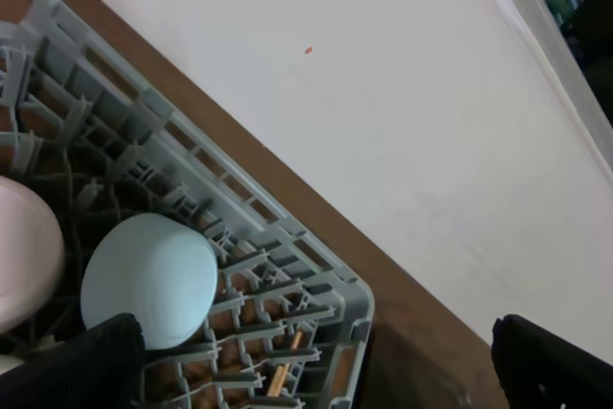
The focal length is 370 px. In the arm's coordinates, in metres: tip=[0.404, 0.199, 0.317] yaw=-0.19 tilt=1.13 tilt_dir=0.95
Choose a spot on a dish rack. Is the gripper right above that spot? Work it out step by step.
Dish rack: pixel (64, 124)
Spot straight below the gripper: (55, 382)
Error right in the picture: about -0.065 m (measured in the arm's xy plane; from this camera angle, the point appears right of the landing spot)
Error up in the picture: about 0.214 m
Picture right, in the arm's axes = (cos(yaw), sin(yaw)) = (cos(-0.19), sin(-0.19)) = (0.982, -0.189)
Picture up, in the arm's axes = (-sin(yaw), cos(yaw)) = (0.189, 0.982)
Move = error right * picture right + error up * picture up = -0.065 * (0.982, -0.189) + 0.214 * (0.189, 0.982) = (-0.023, 0.222) m
New position = tip + move = (0.404, 0.199) + (-0.023, 0.222) = (0.381, 0.421) m
Length of the move = sqrt((-0.023)^2 + 0.222^2) = 0.223 m
Lined up (within 0.02 m)? 0.223 >= 0.02, so no
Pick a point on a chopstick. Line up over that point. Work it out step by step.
Chopstick: pixel (280, 374)
Spot straight below the gripper: (55, 382)
Error right in the picture: about 0.229 m
Error up in the picture: about 0.021 m
Picture right, in the arm's axes = (cos(yaw), sin(yaw)) = (cos(-0.19), sin(-0.19)) = (0.982, -0.189)
Picture up, in the arm's axes = (-sin(yaw), cos(yaw)) = (0.189, 0.982)
Move = error right * picture right + error up * picture up = 0.229 * (0.982, -0.189) + 0.021 * (0.189, 0.982) = (0.229, -0.023) m
New position = tip + move = (0.404, 0.199) + (0.229, -0.023) = (0.633, 0.176) m
Length of the move = sqrt(0.229^2 + (-0.023)^2) = 0.230 m
Lined up to begin with (within 0.02 m)? 0.230 >= 0.02, so no
